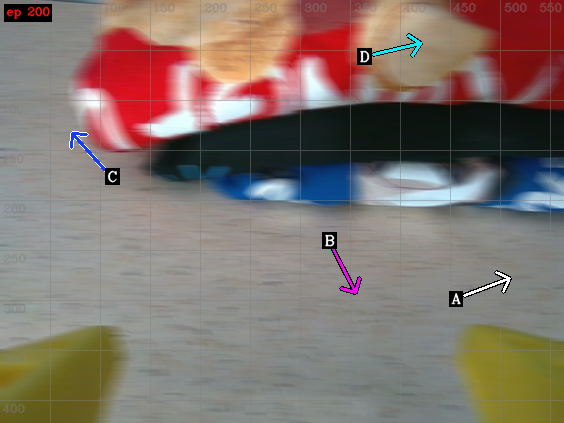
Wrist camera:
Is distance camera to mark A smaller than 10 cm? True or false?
false
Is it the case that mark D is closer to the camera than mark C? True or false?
true
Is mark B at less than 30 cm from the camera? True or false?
true
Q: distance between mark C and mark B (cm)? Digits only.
22.6
